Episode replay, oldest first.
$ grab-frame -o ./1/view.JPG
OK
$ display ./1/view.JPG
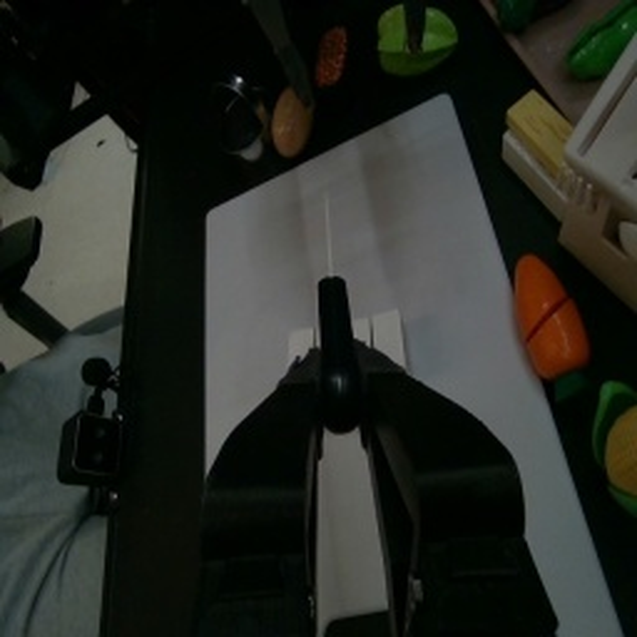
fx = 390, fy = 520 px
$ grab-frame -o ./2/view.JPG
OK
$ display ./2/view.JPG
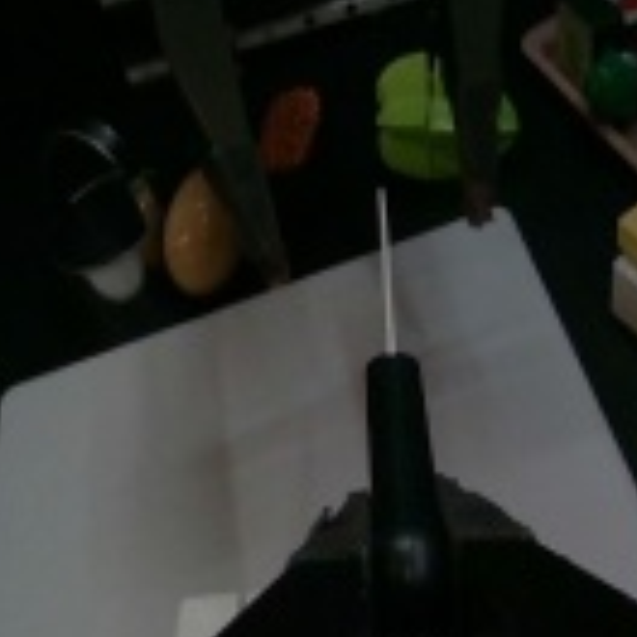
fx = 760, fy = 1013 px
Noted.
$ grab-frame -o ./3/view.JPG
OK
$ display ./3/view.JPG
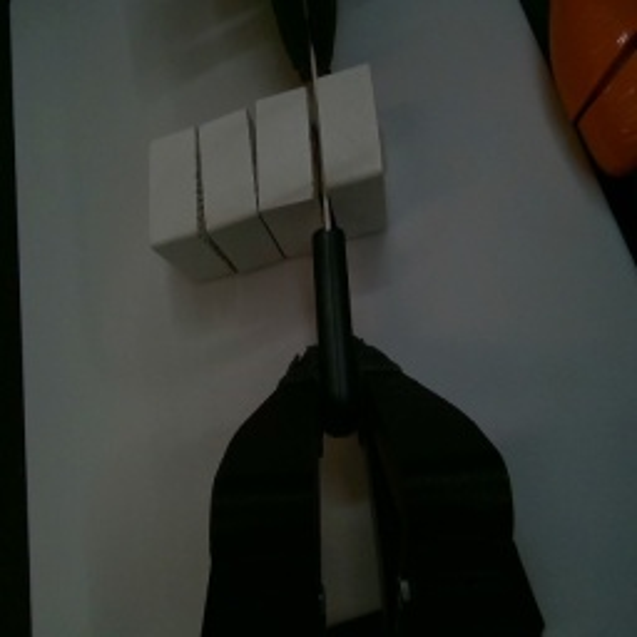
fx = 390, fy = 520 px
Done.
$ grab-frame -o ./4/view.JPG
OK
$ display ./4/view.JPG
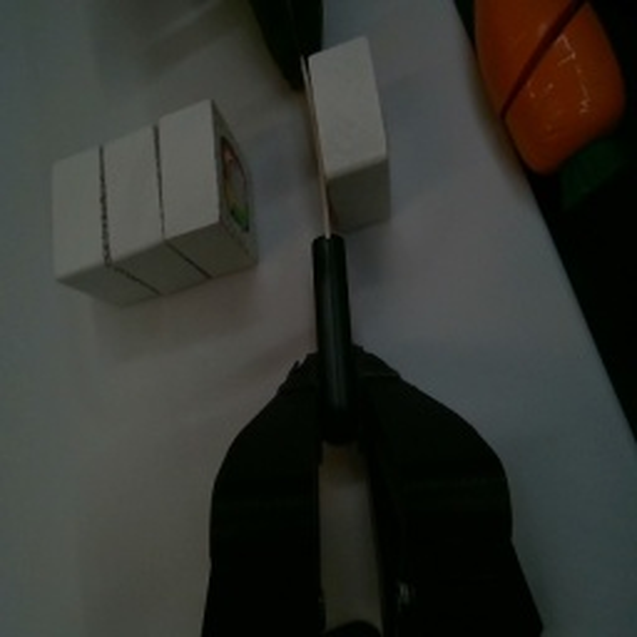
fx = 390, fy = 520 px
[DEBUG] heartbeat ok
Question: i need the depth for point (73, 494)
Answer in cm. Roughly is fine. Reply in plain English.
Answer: Point (73, 494) sits about 16 cm away.

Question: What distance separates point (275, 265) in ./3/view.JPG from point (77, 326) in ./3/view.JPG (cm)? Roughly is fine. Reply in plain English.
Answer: Straight line: 10 cm.

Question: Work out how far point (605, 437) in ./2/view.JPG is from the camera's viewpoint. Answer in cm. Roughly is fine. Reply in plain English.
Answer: Looks like 29 cm.

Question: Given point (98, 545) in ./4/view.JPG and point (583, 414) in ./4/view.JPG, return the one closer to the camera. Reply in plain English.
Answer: Point (583, 414) in ./4/view.JPG.

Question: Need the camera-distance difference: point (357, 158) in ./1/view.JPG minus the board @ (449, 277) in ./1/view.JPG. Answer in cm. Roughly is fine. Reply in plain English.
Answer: Roughly 7 cm farther from the camera.

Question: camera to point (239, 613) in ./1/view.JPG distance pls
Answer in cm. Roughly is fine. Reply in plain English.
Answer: It's 7 cm away.

